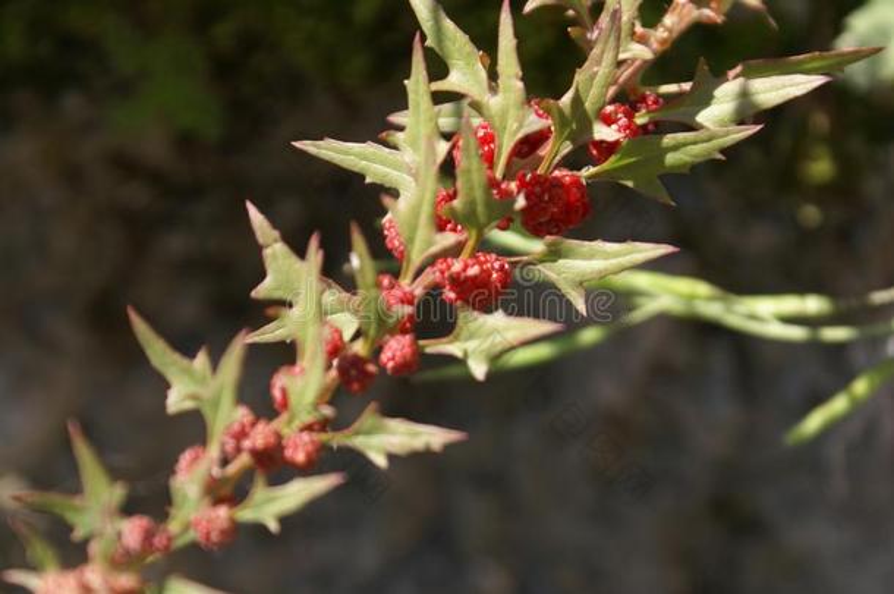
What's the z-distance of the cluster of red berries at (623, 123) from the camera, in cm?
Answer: 23.0 cm
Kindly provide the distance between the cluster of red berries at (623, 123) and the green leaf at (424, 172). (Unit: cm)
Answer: 3.2 cm
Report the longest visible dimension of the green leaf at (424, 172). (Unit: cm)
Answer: 3.1 cm
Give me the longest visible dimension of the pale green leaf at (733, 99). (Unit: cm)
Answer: 2.6 cm
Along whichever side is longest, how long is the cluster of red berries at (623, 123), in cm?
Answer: 1.2 cm
